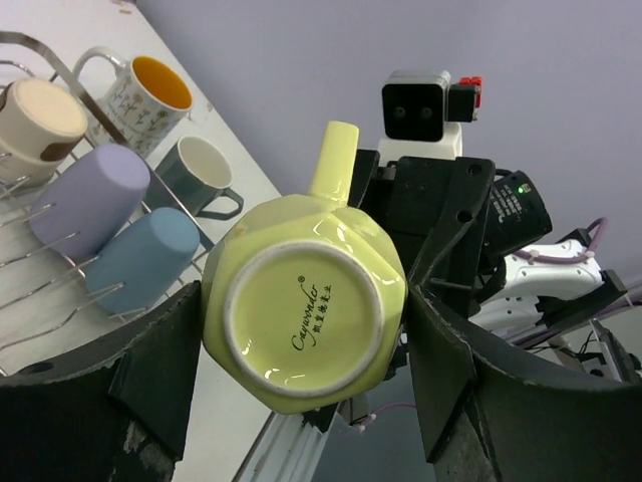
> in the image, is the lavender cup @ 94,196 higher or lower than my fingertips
higher
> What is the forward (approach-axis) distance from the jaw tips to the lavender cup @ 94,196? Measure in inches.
7.3 in
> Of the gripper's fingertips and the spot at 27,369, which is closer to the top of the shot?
the gripper's fingertips
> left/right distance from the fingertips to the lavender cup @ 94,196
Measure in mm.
left 199 mm
